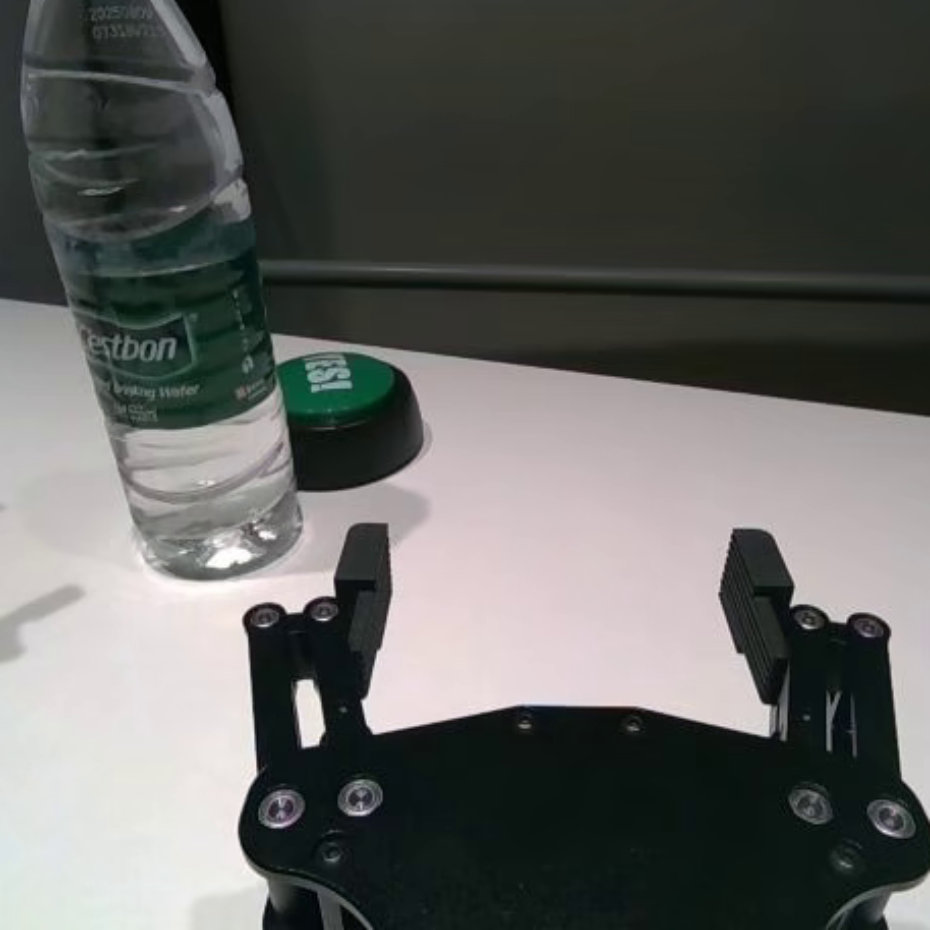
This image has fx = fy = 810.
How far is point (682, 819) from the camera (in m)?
0.098
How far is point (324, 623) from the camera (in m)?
0.145
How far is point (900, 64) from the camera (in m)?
0.749
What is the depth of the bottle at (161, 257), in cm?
23.6
